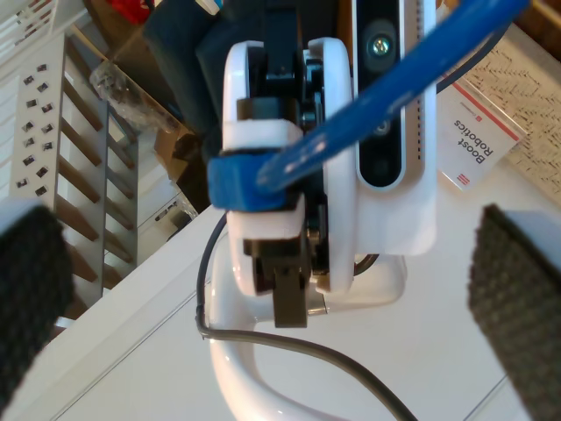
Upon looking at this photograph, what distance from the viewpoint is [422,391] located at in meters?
1.26

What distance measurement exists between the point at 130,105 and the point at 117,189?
49.55 inches

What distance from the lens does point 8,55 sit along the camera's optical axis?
134.33 inches

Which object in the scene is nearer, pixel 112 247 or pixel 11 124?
pixel 11 124

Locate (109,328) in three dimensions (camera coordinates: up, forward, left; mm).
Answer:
(-324, 1452, 480)

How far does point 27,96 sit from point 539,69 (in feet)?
10.05

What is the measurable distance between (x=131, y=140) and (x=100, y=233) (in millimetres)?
834

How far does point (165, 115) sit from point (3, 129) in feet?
3.40

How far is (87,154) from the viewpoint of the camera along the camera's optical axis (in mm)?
3887

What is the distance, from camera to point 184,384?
136.2cm

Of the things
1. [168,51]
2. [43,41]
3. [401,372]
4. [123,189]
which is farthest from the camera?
[123,189]

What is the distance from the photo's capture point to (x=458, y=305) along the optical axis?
1.33 metres

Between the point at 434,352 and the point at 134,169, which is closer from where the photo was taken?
the point at 434,352

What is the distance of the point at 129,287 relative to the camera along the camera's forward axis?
1494mm

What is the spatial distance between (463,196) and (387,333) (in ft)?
1.43

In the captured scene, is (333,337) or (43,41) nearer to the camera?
(333,337)

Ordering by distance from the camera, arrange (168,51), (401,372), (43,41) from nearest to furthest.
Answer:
(401,372) < (168,51) < (43,41)

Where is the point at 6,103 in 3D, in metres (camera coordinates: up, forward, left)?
(0.667, 3.425, 1.785)

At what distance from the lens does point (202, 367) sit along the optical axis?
1.37 metres

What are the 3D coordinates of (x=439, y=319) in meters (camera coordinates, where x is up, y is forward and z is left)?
(-0.274, 1.327, -0.377)

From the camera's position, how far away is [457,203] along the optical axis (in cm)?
145.8

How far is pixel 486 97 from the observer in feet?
4.92

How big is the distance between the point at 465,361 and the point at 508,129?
647mm
